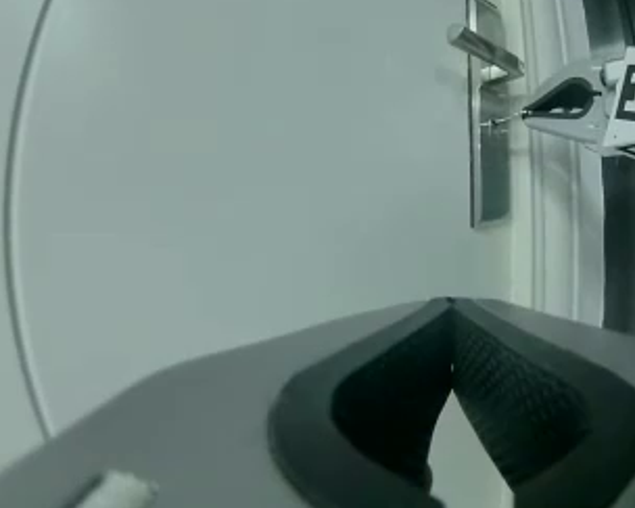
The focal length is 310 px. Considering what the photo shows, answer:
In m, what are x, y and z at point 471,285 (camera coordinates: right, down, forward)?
(0.181, 0.047, 0.365)

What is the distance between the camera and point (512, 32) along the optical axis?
30.7 cm

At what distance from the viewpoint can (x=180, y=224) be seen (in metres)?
0.244

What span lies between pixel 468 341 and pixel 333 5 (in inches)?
11.70

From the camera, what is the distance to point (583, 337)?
0.219ft

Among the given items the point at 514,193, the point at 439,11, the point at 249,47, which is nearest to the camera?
the point at 249,47

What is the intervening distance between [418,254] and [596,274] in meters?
0.441

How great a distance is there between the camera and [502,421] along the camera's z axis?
8.3cm

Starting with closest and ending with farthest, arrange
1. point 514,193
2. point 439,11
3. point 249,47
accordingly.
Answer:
1. point 249,47
2. point 439,11
3. point 514,193

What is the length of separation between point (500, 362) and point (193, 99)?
0.819 ft

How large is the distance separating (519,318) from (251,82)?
24.6 centimetres

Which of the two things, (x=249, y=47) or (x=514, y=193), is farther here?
(x=514, y=193)

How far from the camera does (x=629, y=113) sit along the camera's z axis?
142mm

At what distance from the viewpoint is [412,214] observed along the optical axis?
1.037 ft

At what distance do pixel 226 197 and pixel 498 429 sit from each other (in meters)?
0.226

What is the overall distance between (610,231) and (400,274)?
49.8 centimetres

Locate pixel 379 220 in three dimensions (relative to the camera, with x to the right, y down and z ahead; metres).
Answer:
(0.057, -0.031, 0.304)

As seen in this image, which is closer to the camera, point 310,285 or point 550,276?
point 310,285

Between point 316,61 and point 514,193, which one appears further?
point 514,193

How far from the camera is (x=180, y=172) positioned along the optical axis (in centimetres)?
23.6

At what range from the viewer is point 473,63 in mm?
307

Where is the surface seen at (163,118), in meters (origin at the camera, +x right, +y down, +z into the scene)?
(-0.116, -0.088, 0.223)

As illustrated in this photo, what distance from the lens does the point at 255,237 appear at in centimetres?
26.5
